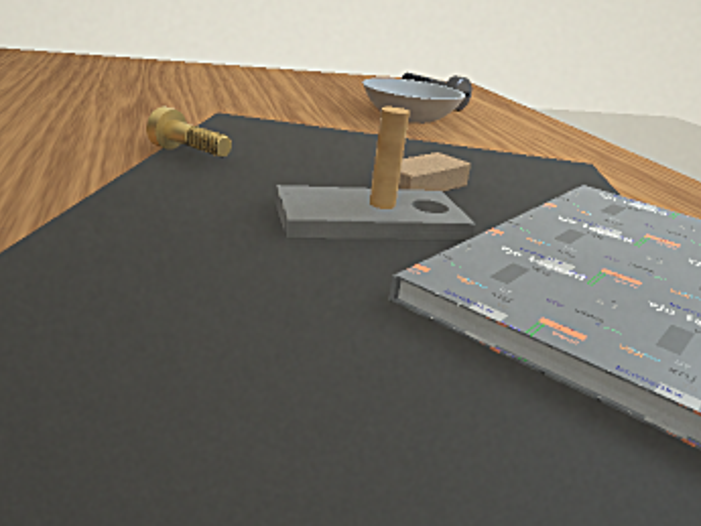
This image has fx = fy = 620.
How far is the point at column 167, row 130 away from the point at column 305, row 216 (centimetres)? approximately 12.9 centimetres
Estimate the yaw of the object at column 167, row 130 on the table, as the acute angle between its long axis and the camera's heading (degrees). approximately 59°
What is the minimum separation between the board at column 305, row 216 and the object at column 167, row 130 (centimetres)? approximately 5.4 centimetres
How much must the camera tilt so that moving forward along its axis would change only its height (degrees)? approximately 65°
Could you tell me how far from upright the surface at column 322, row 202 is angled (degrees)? approximately 90°
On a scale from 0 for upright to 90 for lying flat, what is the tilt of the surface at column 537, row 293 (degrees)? approximately 90°
